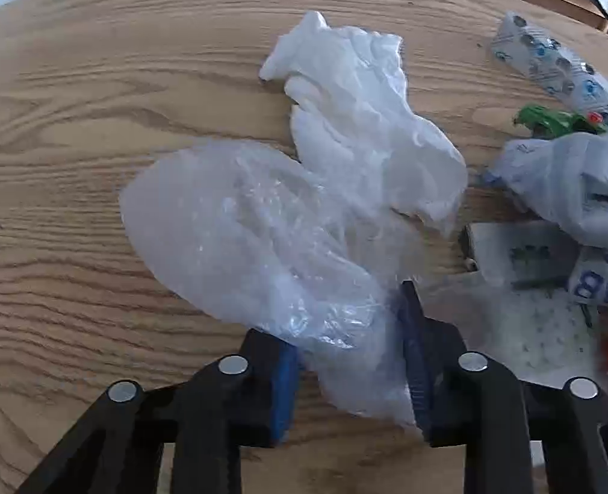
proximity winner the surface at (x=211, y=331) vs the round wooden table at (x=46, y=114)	The surface at (x=211, y=331).
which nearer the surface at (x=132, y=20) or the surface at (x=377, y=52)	The surface at (x=377, y=52).
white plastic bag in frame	Yes.
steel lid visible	No.
